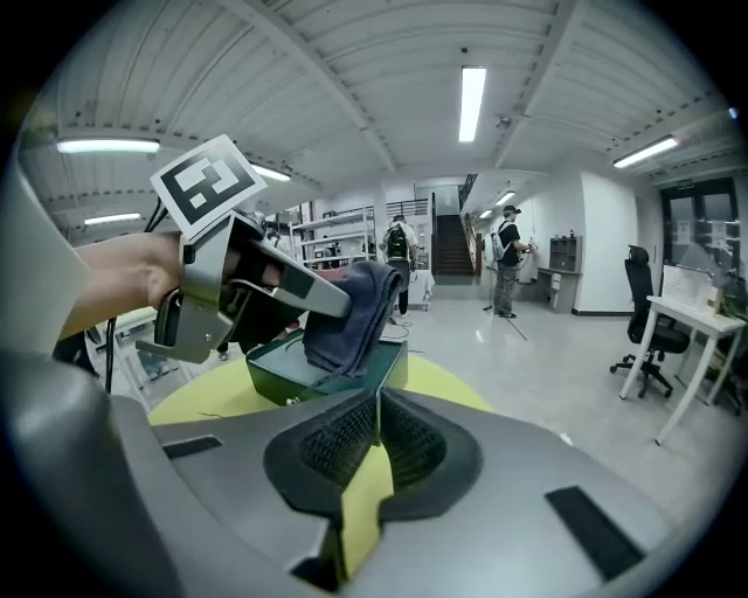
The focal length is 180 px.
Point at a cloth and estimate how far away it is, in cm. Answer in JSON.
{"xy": [339, 346], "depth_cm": 16.9}
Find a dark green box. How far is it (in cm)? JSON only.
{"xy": [282, 374], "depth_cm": 22.8}
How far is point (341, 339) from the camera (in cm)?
17.1
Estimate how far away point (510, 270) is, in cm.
219.4
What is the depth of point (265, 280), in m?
0.128
